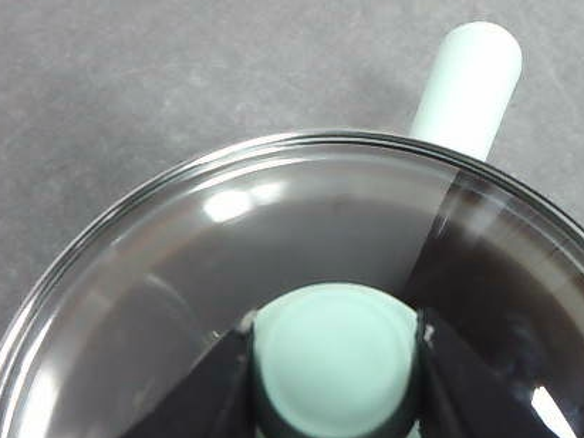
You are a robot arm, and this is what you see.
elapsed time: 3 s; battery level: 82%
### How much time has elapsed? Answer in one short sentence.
3 seconds have elapsed.

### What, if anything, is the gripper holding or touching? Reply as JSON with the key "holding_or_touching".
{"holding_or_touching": "pale green knob on a clear lid"}

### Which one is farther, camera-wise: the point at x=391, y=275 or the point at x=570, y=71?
the point at x=570, y=71

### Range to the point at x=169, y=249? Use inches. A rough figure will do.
about 7 inches

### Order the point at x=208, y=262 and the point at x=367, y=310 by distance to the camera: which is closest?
the point at x=367, y=310

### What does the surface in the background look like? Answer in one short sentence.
It is a plain, mottled grey surface.

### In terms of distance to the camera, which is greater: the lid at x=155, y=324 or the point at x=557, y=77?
the point at x=557, y=77

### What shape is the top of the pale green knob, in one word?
Round

